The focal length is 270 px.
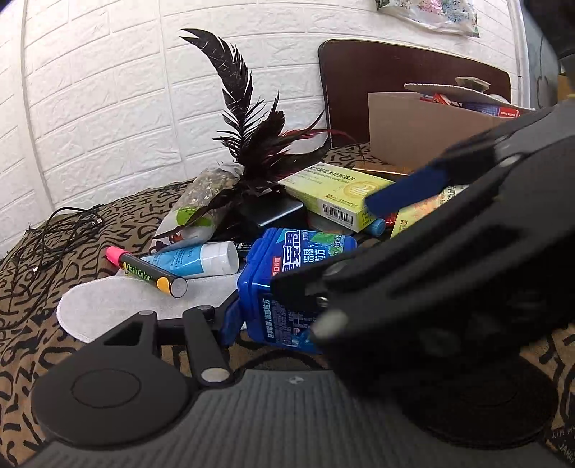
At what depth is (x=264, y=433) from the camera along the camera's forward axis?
0.042m

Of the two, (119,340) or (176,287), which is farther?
(176,287)

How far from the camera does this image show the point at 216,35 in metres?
0.398

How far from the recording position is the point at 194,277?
0.197 metres

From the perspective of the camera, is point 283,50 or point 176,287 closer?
point 176,287

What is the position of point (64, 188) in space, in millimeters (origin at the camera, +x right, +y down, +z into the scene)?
(-484, -108, 416)

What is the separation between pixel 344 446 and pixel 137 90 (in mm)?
572

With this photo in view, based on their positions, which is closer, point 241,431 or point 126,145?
point 241,431

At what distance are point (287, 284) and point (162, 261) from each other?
0.442 ft

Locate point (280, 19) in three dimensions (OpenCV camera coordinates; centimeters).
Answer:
(-1.7, -45.4, 41.7)

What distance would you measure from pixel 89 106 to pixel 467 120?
622 millimetres

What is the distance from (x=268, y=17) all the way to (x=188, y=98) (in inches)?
9.38

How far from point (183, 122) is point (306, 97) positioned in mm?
262

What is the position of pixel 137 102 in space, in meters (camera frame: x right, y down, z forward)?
(-0.293, -0.264, 0.410)

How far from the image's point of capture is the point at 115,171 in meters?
0.454

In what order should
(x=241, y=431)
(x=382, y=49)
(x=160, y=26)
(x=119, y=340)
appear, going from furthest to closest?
1. (x=382, y=49)
2. (x=160, y=26)
3. (x=119, y=340)
4. (x=241, y=431)

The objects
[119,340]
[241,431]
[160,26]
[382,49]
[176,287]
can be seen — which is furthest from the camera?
[382,49]

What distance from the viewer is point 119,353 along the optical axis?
61 mm

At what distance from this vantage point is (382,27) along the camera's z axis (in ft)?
1.565

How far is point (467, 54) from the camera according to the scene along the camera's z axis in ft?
1.865

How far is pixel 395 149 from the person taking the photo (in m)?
0.382

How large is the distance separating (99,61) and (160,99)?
17.1 cm

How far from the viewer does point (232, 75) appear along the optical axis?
0.252m
